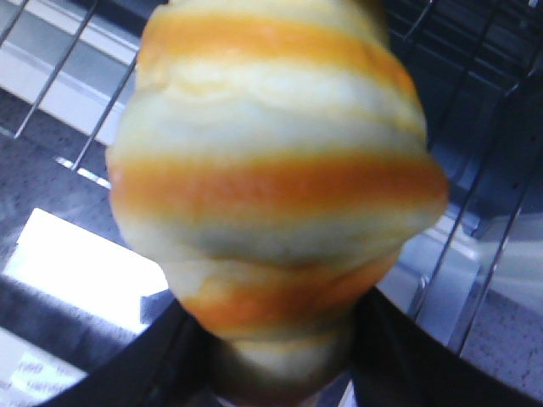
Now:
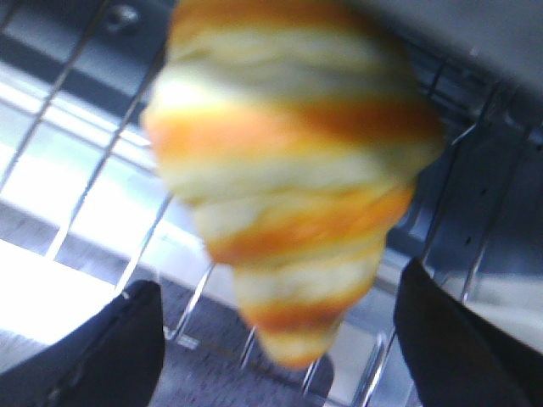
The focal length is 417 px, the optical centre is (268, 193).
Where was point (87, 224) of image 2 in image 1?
hidden
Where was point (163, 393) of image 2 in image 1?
hidden
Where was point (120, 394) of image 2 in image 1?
on the gripper
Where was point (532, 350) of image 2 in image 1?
on the gripper
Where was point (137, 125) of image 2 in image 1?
hidden
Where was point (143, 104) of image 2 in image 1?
hidden
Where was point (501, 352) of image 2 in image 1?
on the gripper
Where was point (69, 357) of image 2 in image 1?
on the gripper
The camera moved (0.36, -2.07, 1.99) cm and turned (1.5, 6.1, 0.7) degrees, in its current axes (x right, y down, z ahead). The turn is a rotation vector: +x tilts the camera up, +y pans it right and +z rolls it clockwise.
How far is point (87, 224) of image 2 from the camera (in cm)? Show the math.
Match in image 1: hidden, so can't triangulate
Depth ≈ 16.6 cm
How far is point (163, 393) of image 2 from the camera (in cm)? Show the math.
Match in image 1: hidden, so can't triangulate
Depth ≈ 19.8 cm
